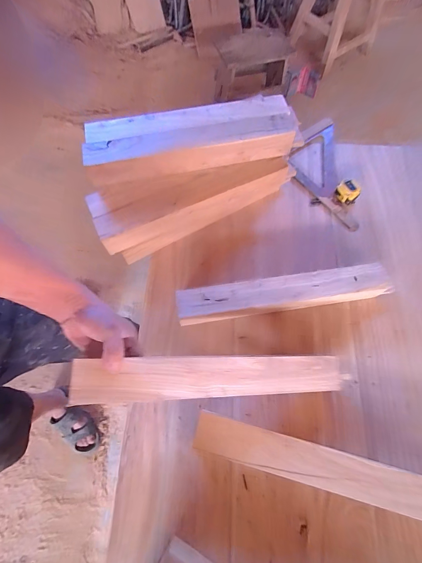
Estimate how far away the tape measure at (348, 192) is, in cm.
71.8
